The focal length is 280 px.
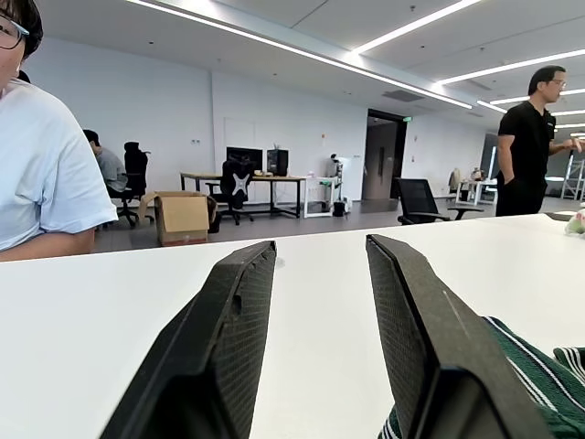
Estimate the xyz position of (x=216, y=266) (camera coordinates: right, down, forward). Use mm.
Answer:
(-24, 8, 73)

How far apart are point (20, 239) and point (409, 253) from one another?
85.4 centimetres

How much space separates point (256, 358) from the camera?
2.95 inches

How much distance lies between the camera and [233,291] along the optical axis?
6.6 centimetres

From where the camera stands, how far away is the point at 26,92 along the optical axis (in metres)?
0.603

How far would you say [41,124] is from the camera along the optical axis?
1.995ft

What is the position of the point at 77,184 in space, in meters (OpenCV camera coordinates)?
(-0.546, -0.121, 0.663)

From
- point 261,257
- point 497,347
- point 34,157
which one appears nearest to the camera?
point 497,347

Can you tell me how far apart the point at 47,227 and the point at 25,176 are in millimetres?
124

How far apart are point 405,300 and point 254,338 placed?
1.58 inches

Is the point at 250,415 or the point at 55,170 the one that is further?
the point at 55,170

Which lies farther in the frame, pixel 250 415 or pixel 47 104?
pixel 47 104

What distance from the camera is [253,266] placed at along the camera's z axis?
0.077 m

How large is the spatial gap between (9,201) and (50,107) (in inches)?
9.24

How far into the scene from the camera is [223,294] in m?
0.065

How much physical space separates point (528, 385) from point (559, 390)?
1.9cm

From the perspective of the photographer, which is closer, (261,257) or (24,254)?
(261,257)

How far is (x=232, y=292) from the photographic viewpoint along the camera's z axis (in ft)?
0.214

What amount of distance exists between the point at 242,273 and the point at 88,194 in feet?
2.658

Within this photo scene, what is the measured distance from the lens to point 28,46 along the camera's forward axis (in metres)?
0.656

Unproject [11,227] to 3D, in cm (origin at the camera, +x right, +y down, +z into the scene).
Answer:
(-63.7, -1.7, 59.3)

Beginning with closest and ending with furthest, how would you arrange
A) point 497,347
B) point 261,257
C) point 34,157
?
point 497,347 < point 261,257 < point 34,157

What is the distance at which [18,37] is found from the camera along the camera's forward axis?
61.3 cm
